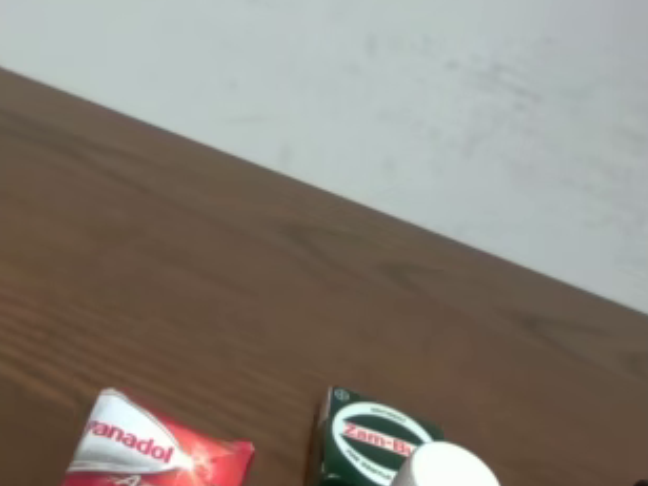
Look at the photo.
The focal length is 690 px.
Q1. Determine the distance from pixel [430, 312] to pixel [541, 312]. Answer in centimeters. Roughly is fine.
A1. It comes to 12cm.

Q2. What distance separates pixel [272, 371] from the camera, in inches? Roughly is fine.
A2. Somewhere near 15in.

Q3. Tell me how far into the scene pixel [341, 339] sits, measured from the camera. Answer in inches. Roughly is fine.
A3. Depth: 17in.

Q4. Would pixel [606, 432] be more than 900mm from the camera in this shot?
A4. No

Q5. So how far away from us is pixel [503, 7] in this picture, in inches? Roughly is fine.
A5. Depth: 22in.

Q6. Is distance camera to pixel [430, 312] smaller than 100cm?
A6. Yes

